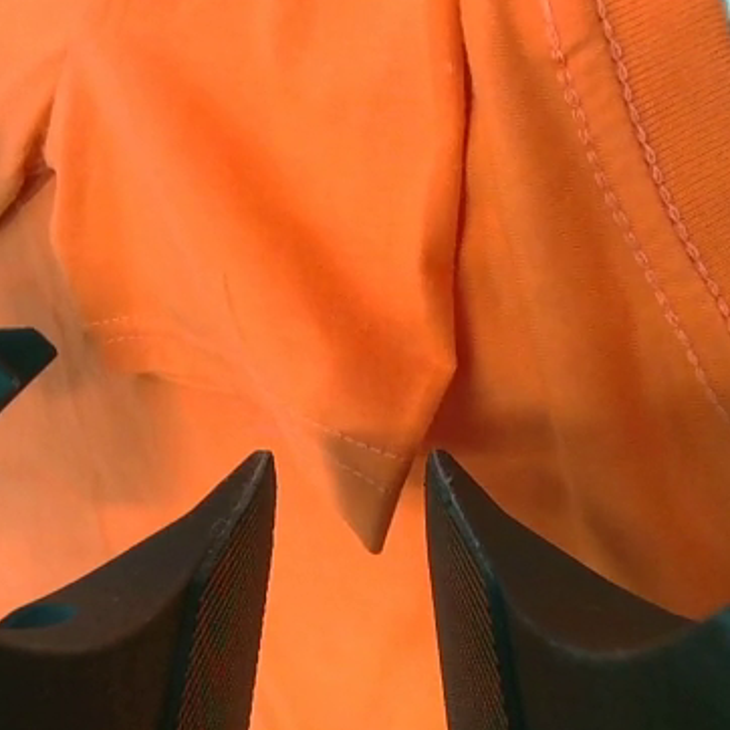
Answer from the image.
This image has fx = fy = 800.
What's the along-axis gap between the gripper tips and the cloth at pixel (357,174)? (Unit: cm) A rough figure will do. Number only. 5
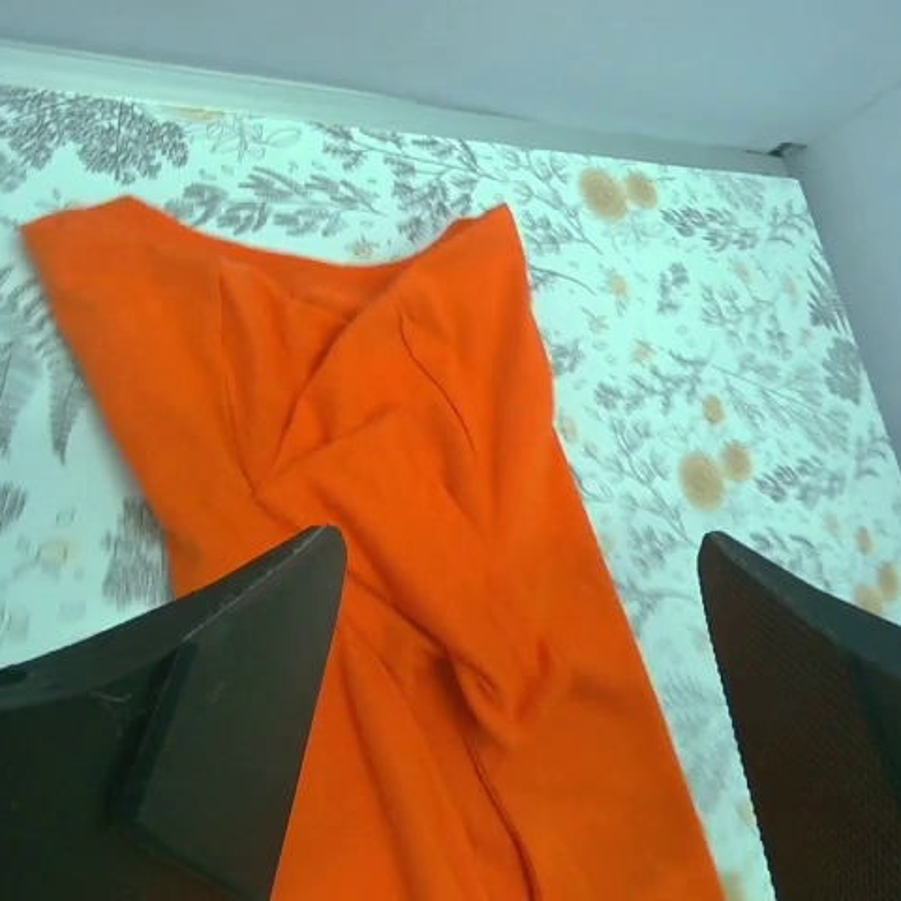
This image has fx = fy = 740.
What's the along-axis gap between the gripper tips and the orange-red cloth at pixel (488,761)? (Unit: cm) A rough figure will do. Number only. 3
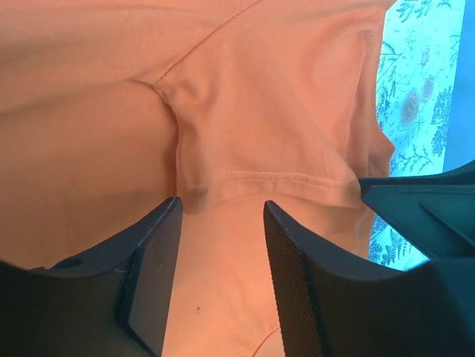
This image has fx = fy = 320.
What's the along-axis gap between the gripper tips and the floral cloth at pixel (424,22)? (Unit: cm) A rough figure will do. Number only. 22
